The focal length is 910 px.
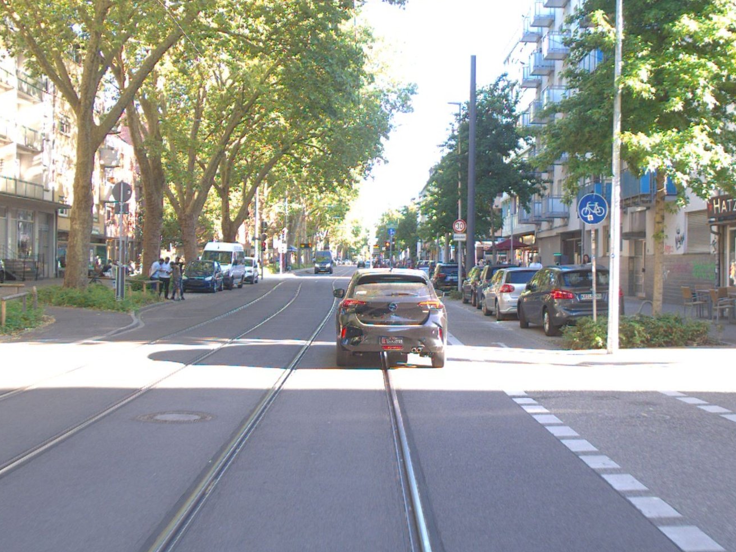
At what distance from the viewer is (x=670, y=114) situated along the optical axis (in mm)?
17593

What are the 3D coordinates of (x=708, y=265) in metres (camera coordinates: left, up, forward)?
(-10.93, 0.31, 28.87)

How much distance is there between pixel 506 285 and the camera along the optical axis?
1039 inches

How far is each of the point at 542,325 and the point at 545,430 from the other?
598 inches

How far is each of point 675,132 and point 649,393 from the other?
6.76 metres

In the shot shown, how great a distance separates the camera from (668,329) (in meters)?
18.1

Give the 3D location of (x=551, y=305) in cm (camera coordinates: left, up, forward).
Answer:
(-424, -65, 2086)

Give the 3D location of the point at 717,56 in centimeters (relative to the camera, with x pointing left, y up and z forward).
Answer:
(-660, 395, 1693)

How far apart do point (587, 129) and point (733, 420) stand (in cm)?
930

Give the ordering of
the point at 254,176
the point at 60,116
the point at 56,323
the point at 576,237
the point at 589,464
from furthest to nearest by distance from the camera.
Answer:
the point at 254,176
the point at 60,116
the point at 576,237
the point at 56,323
the point at 589,464

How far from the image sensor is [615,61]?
17.1 m

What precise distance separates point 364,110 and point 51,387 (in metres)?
55.4

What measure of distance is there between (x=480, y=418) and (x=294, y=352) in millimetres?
7147

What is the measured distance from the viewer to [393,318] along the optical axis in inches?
515

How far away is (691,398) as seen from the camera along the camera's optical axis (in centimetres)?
1050

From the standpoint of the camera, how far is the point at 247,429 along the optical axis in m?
8.68

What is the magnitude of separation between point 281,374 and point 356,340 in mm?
1147

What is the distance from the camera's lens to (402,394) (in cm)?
1075

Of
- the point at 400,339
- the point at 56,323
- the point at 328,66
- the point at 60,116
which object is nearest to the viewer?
the point at 400,339

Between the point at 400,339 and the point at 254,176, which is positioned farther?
the point at 254,176

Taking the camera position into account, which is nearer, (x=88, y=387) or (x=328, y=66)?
(x=88, y=387)

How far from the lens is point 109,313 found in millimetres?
26392

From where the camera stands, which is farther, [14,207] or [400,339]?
[14,207]
